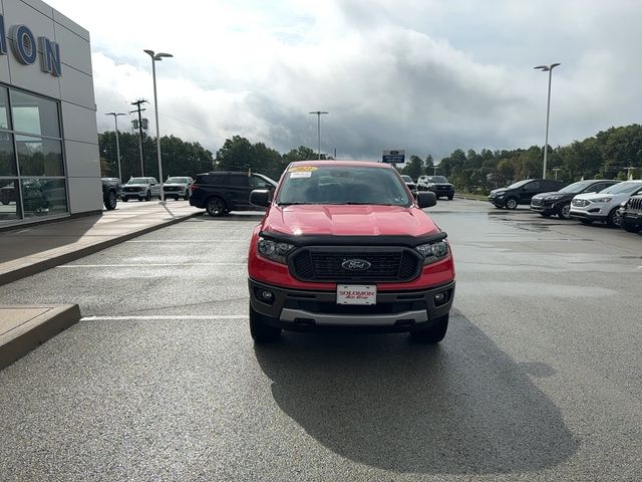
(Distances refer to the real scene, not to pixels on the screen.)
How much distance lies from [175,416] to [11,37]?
1376 centimetres

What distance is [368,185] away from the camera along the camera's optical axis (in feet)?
18.1

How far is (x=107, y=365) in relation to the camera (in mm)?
4168

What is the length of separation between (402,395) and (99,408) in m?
2.23

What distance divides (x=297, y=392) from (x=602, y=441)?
2082 millimetres

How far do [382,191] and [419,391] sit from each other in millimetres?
2491

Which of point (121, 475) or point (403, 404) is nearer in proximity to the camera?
point (121, 475)

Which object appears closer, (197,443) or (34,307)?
(197,443)

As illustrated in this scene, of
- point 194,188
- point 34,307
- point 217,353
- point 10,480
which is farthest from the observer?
point 194,188

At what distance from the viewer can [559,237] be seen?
13523 millimetres

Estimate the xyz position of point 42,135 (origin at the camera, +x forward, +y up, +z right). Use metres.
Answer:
(14.67, 3.29, -8.65)

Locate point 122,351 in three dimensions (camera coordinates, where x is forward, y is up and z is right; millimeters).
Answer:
(4480, -1052, -1881)

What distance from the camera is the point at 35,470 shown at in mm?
2672

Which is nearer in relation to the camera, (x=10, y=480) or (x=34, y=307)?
(x=10, y=480)

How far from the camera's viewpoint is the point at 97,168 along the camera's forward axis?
18125 mm

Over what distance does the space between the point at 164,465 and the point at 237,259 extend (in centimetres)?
685

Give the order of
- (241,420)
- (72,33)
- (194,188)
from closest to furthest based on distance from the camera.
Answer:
1. (241,420)
2. (72,33)
3. (194,188)

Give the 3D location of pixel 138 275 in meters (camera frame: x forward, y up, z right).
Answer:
(7.95, -0.58, -3.07)

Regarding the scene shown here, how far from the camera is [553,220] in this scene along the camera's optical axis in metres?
19.1

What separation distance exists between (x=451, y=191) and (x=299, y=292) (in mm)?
34009

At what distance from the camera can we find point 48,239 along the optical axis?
36.4 ft

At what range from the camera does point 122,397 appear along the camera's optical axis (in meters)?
3.56

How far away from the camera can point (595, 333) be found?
5051 millimetres
